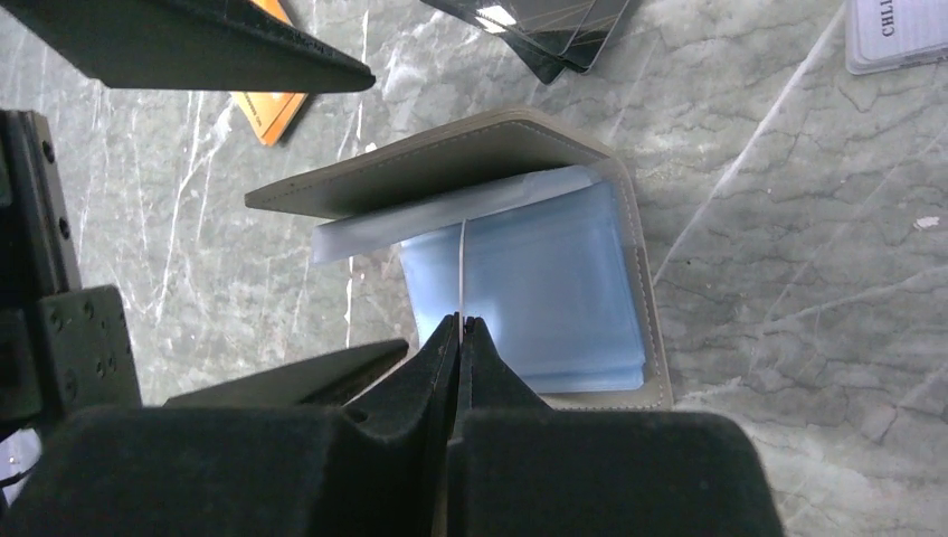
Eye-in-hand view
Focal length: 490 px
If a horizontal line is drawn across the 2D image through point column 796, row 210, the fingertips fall below it.
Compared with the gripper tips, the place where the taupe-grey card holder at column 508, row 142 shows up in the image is higher.
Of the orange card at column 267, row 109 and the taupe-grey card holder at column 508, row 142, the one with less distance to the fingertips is the taupe-grey card holder.
